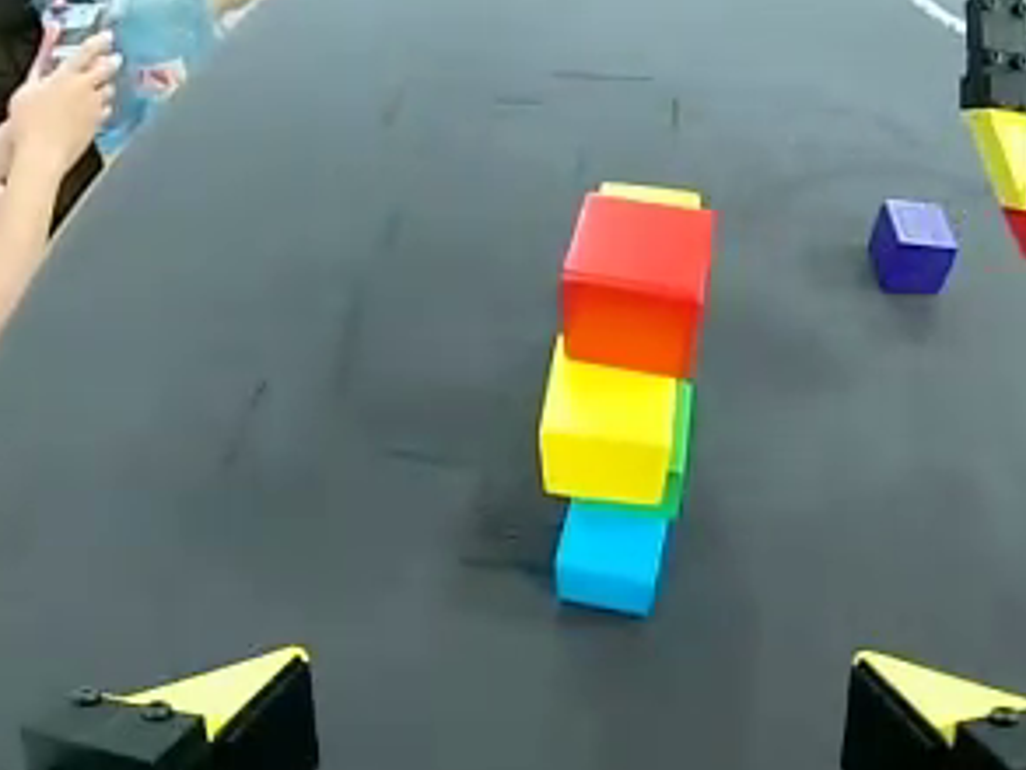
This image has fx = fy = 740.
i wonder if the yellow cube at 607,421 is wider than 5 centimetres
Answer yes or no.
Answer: No
